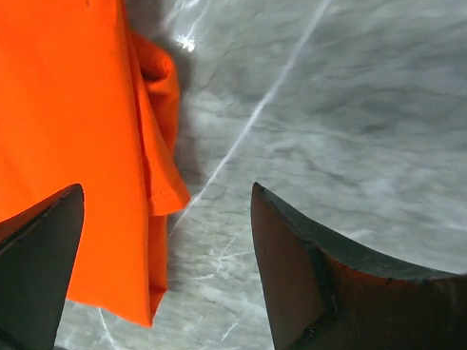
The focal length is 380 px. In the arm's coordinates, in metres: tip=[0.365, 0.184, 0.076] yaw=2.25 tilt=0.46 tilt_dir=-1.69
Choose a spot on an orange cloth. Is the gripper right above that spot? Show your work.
Orange cloth: pixel (15, 90)
Where the gripper would land: (205, 127)
Gap right in the picture ≈ -0.085 m
Gap up in the picture ≈ 0.024 m
Picture right, in the arm's axes = (cos(yaw), sin(yaw)) = (cos(2.25), sin(2.25)) = (-0.628, 0.778)
Picture up, in the arm's axes = (-sin(yaw), cos(yaw)) = (-0.778, -0.628)
Move = gap right * picture right + gap up * picture up = -0.085 * (-0.628, 0.778) + 0.024 * (-0.778, -0.628) = (0.035, -0.081) m
Target = tip + move = (0.365, 0.184) + (0.035, -0.081) = (0.400, 0.103) m
Length of the move = sqrt(0.035^2 + (-0.081)^2) = 0.088 m
Lined up (within 0.02 m)? 0.088 >= 0.02, so no
